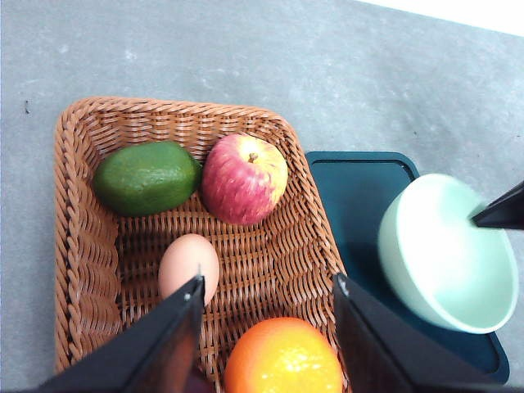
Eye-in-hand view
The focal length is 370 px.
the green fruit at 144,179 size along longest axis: 82 millimetres
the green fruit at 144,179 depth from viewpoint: 277 millimetres
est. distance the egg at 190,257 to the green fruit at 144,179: 67 millimetres
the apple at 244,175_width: 68 millimetres
